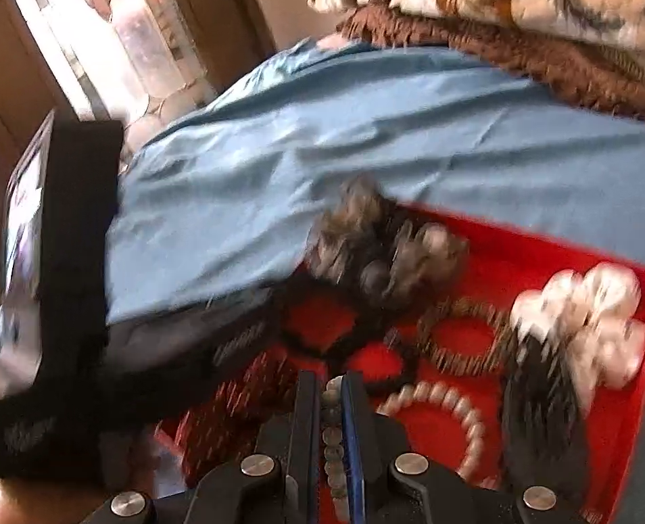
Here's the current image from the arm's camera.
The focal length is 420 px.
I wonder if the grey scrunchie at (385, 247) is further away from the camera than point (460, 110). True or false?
false
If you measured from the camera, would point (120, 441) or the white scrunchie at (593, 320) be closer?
point (120, 441)
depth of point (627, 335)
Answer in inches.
7.2 inches
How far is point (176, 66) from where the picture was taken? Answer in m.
0.940 metres
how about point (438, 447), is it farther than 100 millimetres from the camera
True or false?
true
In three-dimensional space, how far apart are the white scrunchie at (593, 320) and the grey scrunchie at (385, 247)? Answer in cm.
13.8 centimetres
